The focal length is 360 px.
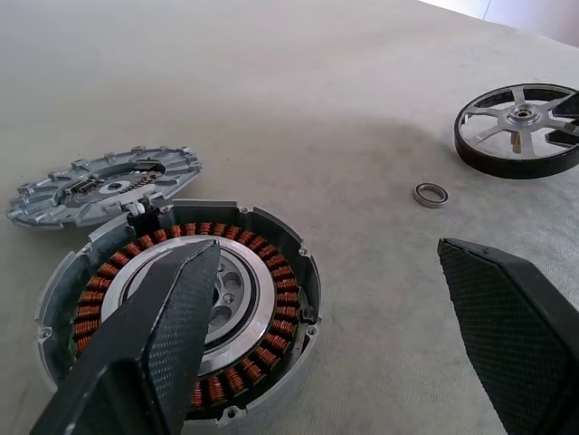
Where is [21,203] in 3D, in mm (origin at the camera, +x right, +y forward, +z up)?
(-119, 156, 8)

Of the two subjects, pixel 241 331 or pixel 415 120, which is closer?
pixel 241 331

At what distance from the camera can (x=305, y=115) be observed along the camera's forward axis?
275 millimetres

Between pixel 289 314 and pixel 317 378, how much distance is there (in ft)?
0.090

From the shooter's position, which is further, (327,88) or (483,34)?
(483,34)

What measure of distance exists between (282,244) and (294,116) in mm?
158

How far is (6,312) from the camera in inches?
5.54

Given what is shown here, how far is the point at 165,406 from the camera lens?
64mm

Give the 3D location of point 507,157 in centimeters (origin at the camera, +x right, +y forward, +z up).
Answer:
(14.5, 23.6, 4.2)

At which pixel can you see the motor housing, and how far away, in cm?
(256,309), 11.8 cm

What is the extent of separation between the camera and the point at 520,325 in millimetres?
66

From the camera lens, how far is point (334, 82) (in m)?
0.327

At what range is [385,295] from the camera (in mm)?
153

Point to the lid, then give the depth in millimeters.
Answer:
[105,185], 174 millimeters

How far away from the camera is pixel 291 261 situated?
0.461 feet

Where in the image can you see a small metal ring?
(431, 194)

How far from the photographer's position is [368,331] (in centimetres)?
14.0

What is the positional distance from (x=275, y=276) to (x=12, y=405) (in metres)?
0.095

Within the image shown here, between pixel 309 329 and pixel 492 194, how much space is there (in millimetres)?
161

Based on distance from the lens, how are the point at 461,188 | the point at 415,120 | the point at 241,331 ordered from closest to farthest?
the point at 241,331, the point at 461,188, the point at 415,120
